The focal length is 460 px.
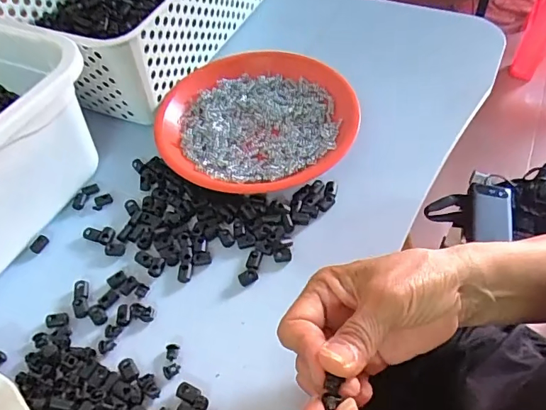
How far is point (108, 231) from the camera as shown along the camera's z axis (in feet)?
1.320

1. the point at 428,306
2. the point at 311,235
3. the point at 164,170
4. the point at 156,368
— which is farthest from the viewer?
the point at 164,170

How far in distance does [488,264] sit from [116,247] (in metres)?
0.287

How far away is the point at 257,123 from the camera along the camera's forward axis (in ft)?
1.551

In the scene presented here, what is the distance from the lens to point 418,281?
0.260 meters

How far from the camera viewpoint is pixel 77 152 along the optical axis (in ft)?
1.387

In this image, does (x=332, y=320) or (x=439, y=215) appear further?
(x=439, y=215)

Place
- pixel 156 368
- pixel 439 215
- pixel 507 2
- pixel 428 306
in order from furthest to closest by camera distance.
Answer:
pixel 507 2 > pixel 439 215 > pixel 156 368 > pixel 428 306

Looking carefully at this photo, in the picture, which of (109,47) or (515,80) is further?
(515,80)

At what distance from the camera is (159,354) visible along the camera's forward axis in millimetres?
333

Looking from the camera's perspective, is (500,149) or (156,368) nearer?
(156,368)

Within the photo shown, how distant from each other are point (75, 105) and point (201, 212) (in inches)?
5.57

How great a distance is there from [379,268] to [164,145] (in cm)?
25.2

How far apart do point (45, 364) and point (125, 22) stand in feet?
1.125

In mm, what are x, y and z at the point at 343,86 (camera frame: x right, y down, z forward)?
(71, -118, 464)

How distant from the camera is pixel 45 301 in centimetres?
36.6

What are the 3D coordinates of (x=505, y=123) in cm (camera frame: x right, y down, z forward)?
(65.8, -23.1, 131.0)

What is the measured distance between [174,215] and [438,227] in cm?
57.5

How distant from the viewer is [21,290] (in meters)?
0.375

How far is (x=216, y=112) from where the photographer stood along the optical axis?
18.70 inches

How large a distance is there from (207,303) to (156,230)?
0.277ft

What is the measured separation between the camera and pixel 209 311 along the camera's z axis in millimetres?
357

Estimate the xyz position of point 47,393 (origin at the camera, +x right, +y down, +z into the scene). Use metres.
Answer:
(-0.153, 0.128, 0.316)
